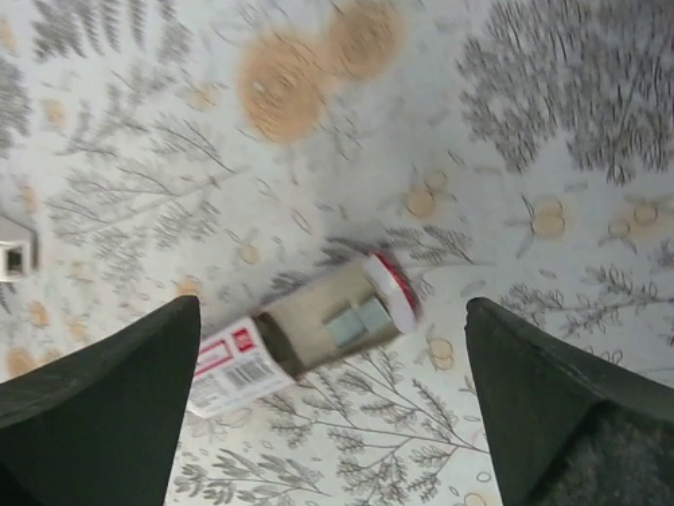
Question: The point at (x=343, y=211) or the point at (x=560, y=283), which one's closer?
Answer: The nearer one is the point at (x=560, y=283).

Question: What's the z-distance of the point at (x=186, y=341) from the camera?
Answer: 0.135 meters.

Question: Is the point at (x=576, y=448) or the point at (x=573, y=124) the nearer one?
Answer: The point at (x=576, y=448), I think.

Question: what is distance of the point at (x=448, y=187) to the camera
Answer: I'd estimate 0.200 meters.

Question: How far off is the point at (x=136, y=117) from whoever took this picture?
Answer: 0.266 meters or so.

